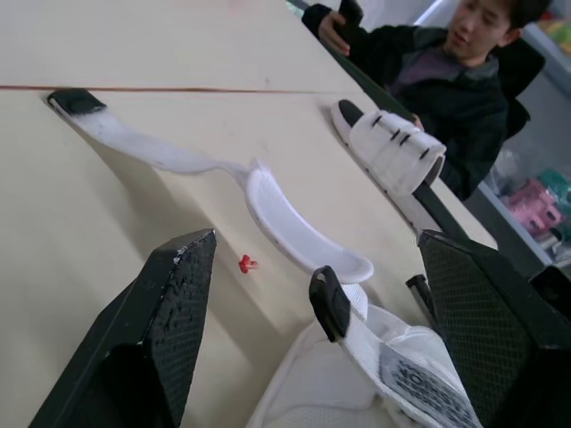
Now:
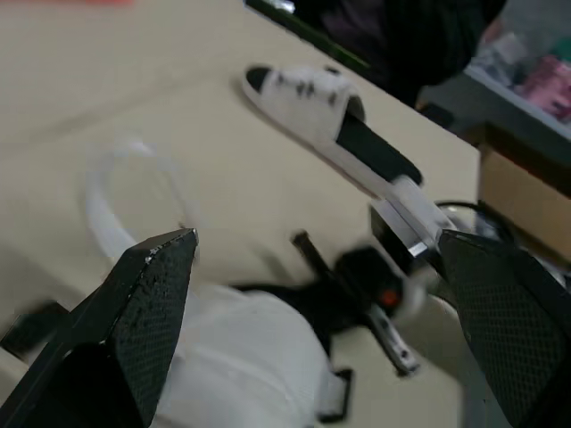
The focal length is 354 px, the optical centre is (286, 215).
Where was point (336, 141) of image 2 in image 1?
[413, 193]
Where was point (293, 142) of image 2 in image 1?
[370, 182]
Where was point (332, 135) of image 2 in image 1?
[411, 186]
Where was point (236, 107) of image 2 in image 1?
[325, 131]
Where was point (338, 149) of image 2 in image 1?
[413, 201]
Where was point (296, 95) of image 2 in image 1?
[388, 140]
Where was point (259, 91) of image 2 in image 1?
[351, 125]
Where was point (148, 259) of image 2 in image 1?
on the gripper
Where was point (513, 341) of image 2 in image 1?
on the gripper
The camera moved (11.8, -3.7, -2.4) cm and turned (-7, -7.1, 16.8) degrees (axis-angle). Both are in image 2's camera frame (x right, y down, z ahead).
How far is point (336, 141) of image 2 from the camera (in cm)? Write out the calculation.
Match in image 1: (413, 193)
Lens distortion: small
With the camera's turn undone = (413, 193) rotated by (7, 7.1, -16.8) degrees = (448, 102)
Disparity in x = 448 - 336 = 112 px
Pixels from centre = 448 - 286 = 162 px
Depth = (focal length * move right - pixels from centre * move ahead) / disparity = (354 * 11.8 - 162 * (-2.4)) / 112 = (4177.2 - (-388.8)) / 112 = 4566 / 112 = 40.8 cm
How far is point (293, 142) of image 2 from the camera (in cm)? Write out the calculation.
Match in image 1: (370, 182)
Lens distortion: small
With the camera's turn undone = (370, 182) rotated by (7, 7.1, -16.8) degrees = (399, 105)
Disparity in x = 399 - 293 = 106 px
Pixels from centre = 399 - 286 = 113 px
Depth = (focal length * move right - pixels from centre * move ahead) / disparity = (354 * 11.8 - 113 * (-2.4)) / 106 = (4177.2 - (-271.2)) / 106 = 4448.4 / 106 = 42.0 cm
